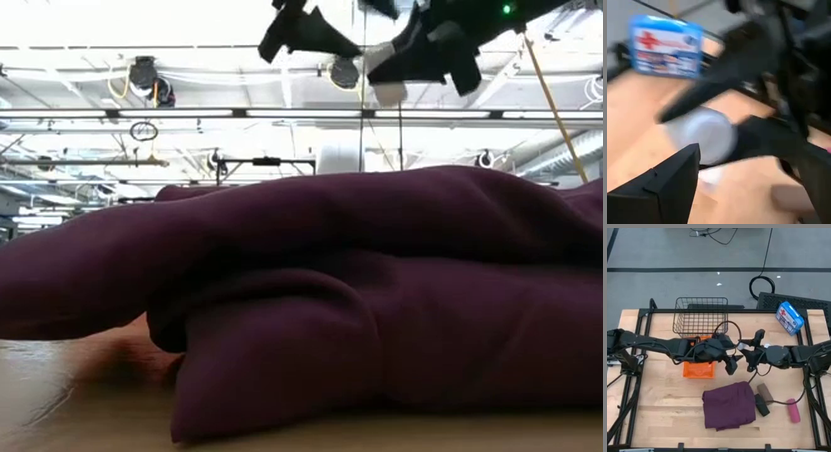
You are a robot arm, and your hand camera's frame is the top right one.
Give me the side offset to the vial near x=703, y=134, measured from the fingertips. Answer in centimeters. left: 2.6
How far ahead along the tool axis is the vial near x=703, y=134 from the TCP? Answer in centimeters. 1.1
